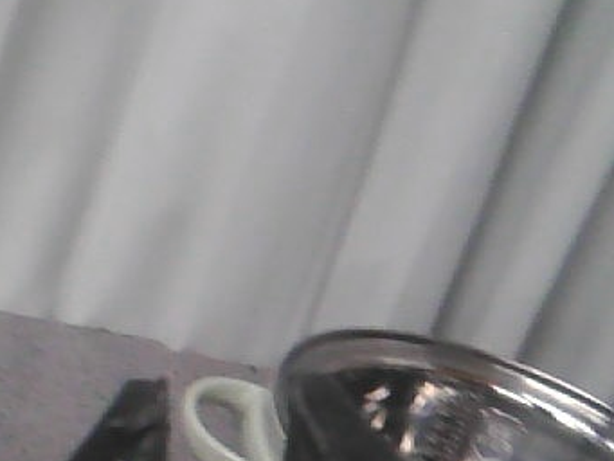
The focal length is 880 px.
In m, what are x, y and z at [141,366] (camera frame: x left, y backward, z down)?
(0.124, -0.659, 0.102)

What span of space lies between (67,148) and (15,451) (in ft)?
0.73

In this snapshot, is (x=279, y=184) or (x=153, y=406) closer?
(x=153, y=406)

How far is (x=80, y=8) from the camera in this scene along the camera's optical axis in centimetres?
59.8

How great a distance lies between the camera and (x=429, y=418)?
49.3 centimetres

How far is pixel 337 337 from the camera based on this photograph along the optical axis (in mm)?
477

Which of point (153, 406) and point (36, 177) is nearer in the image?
point (153, 406)

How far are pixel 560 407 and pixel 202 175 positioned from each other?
29.4 centimetres

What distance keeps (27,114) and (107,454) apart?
1.844 ft

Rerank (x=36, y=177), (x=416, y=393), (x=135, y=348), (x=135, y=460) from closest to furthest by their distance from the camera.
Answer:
(x=135, y=460) → (x=416, y=393) → (x=36, y=177) → (x=135, y=348)

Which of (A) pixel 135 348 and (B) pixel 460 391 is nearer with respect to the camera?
(B) pixel 460 391

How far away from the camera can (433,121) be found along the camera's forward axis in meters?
0.68

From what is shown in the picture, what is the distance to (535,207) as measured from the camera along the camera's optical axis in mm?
747

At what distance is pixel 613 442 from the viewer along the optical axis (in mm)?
489

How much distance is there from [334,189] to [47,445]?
279mm

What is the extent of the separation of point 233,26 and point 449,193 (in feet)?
0.70

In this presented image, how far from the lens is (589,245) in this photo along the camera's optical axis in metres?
0.80

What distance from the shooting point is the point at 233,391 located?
40.7 cm

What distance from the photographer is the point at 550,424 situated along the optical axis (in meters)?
0.50

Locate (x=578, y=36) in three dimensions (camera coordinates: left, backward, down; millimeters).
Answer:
(-209, -714, -150)

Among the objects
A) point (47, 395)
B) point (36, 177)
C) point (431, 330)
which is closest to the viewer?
point (47, 395)

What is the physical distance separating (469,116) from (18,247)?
0.35 metres

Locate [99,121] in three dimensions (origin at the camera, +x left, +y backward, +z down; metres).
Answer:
(0.151, -0.636, -0.080)
